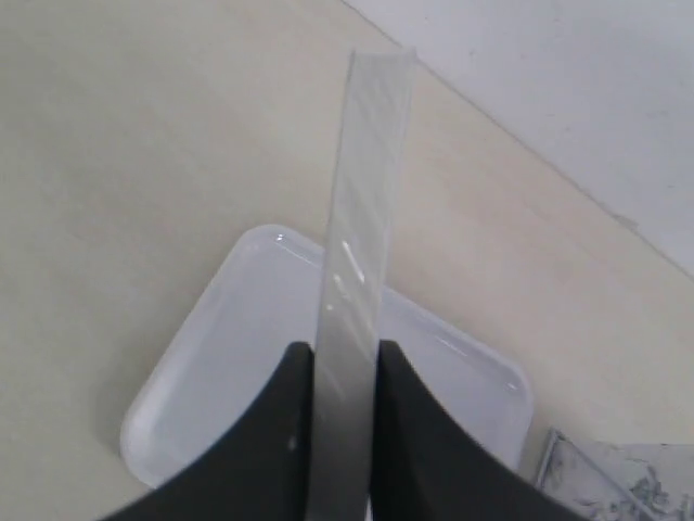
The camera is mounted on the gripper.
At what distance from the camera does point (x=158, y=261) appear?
38.5cm
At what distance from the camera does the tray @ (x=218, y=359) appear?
37.3cm
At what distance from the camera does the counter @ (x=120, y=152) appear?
40.6cm
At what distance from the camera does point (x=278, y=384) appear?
9.4cm
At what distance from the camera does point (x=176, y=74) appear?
44.5cm
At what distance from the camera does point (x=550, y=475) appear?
41.0cm
